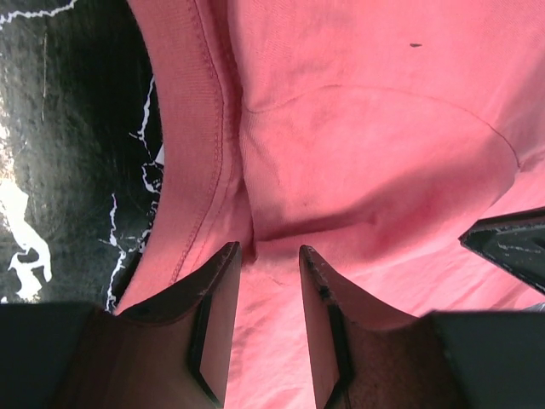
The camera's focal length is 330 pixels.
- depth at the surface at (220, 121) (millimeters): 125
- the surface at (119, 176) distance to camera (millimeters): 126
- more distant: the surface at (341, 150) or the surface at (365, 199): surface at (365, 199)
- closer to camera (the surface at (111, 203) vs the surface at (308, 232)): surface at (111, 203)
- the surface at (524, 118) distance from lens (millimeters): 218
